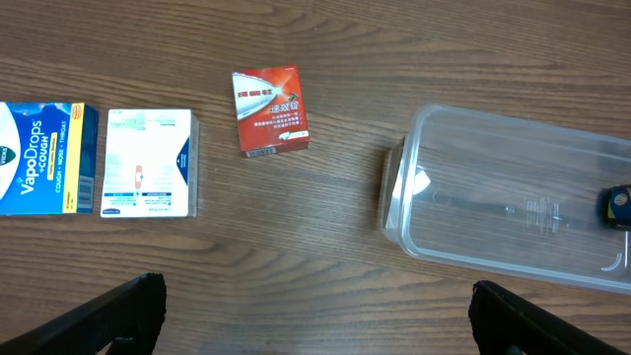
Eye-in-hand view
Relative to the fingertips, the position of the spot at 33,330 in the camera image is lower.
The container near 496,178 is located 13.9 in from the end effector's fingertips.
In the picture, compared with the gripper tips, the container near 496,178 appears higher.
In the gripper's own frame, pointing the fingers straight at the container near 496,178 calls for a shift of 8.3 in right and 3.7 in down.
